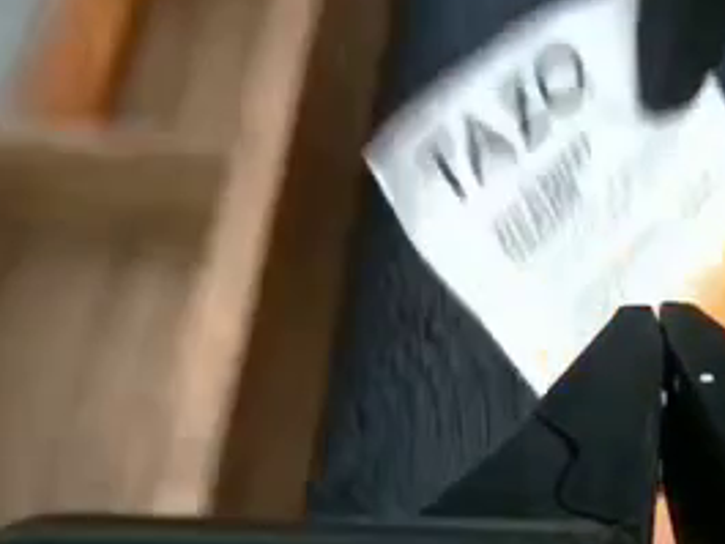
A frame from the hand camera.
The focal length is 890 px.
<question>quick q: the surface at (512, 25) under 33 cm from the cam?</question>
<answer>yes</answer>
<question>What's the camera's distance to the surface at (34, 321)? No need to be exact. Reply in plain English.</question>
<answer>The range from the camera to the surface at (34, 321) is 20 cm.</answer>
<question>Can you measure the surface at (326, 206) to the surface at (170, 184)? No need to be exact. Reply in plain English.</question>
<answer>The straight-line distance between the surface at (326, 206) and the surface at (170, 184) is 3 cm.</answer>
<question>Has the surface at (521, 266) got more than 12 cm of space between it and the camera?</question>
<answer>yes</answer>
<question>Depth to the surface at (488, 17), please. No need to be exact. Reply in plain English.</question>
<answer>The distance from the camera to the surface at (488, 17) comes out to 21 cm.</answer>
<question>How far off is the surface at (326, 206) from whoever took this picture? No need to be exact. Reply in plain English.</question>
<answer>In this image, the depth of the surface at (326, 206) is roughly 18 cm.</answer>
